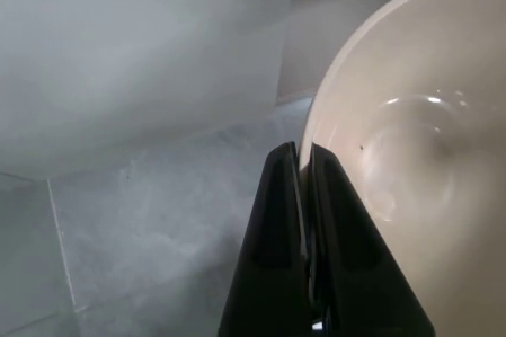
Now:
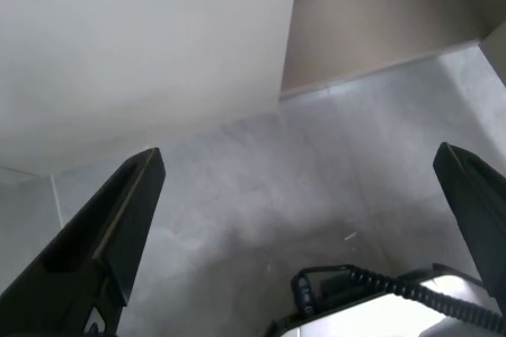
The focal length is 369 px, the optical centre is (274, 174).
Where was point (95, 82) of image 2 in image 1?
[94, 89]
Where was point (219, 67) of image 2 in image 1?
[216, 74]
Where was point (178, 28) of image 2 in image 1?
[176, 37]
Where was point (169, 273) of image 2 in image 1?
[166, 277]
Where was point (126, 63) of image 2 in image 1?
[125, 71]
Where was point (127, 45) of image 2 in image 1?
[127, 53]
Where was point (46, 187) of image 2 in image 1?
[43, 192]
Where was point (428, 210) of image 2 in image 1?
hidden
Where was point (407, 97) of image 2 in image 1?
hidden
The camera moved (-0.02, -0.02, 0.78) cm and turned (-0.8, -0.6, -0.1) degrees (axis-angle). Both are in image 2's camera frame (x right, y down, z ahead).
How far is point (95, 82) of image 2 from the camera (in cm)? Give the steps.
Match in image 1: (94, 89)
Lens distortion: small
Corrected for the turn = (94, 89) rotated by (0.8, 0.6, 0.1) degrees = (98, 84)
Shift in x = 98 - 95 = 3 px, too small to triangulate
Depth ≈ 36.2 cm
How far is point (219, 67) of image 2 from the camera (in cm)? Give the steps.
Match in image 1: (216, 74)
Lens distortion: small
Corrected for the turn = (216, 74) rotated by (0.8, 0.6, 0.1) degrees = (220, 69)
Shift in y = 69 - 67 = 2 px, too small to triangulate
Depth ≈ 41.8 cm
